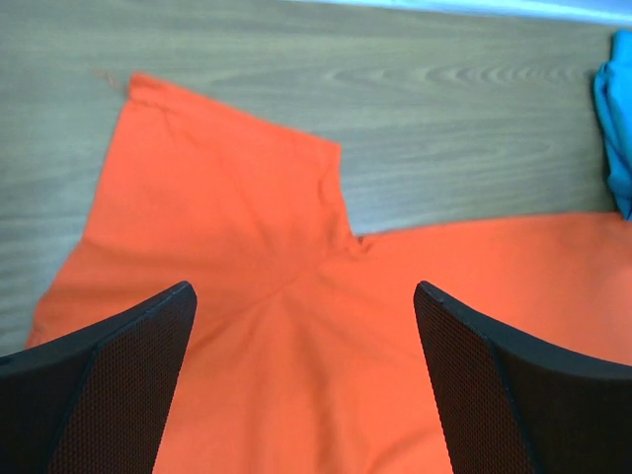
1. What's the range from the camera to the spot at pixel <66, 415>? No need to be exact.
About 7 centimeters
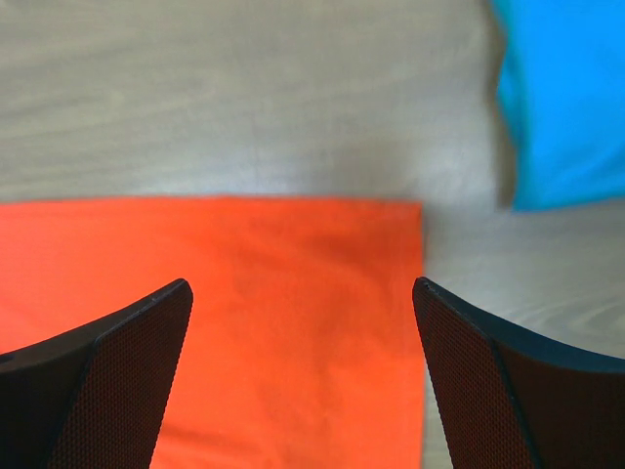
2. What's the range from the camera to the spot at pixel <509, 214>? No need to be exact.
About 21 centimeters
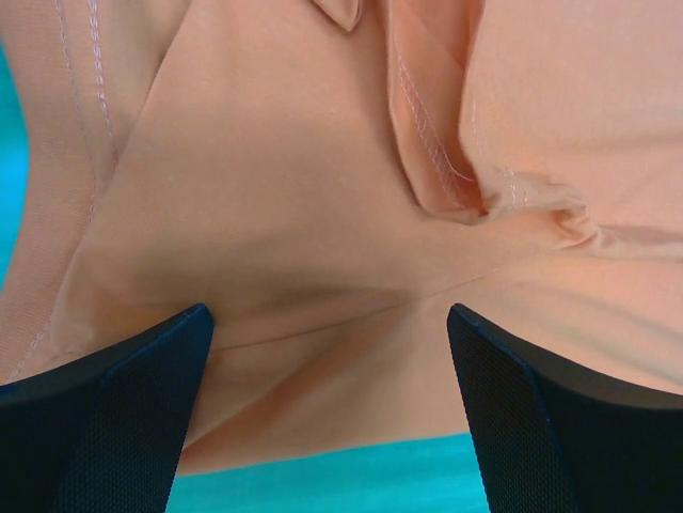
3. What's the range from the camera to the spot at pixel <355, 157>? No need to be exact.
About 15 centimeters
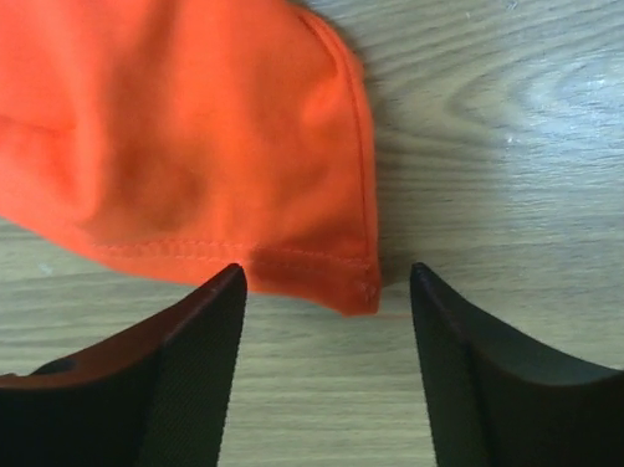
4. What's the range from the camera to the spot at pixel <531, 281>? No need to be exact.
About 14 centimeters
